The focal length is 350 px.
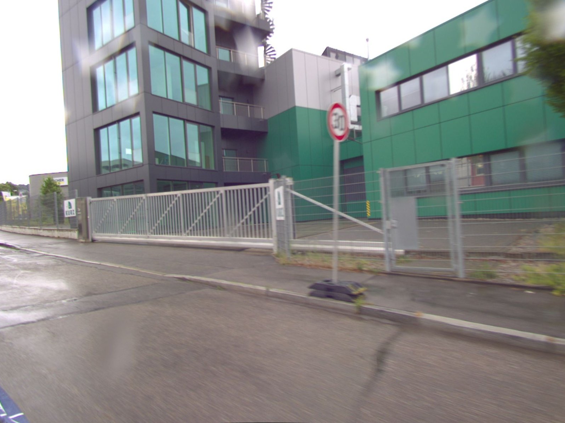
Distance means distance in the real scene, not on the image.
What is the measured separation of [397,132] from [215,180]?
42.7 feet

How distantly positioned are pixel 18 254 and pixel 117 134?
35.9ft

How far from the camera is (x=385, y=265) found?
26.7ft

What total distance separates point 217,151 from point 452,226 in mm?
20982

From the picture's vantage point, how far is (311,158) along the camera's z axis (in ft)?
85.6

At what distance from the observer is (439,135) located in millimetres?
15573

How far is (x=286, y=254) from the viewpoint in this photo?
922 centimetres

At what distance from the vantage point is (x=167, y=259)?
10662 mm

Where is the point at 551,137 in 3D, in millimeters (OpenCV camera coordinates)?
(9152, -2473, 12456)

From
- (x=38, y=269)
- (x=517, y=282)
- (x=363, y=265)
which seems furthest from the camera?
(x=38, y=269)

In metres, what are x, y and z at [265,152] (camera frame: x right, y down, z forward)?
(-1.41, -4.74, 28.76)

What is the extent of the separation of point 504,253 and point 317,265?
13.2ft

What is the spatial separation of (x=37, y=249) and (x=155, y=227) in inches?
233

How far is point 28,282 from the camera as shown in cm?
779

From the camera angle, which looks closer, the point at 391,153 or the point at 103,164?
the point at 391,153

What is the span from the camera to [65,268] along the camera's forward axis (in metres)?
10.0

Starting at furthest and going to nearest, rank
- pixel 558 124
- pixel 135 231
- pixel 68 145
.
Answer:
pixel 68 145 > pixel 135 231 > pixel 558 124

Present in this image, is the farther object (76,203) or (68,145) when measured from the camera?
(68,145)

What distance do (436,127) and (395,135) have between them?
6.80 feet

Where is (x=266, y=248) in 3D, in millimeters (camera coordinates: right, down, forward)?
(-490, 1104, 10749)

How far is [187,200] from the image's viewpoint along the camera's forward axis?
1279 cm

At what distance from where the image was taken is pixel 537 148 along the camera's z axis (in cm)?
1308

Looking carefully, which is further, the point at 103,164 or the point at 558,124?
the point at 103,164
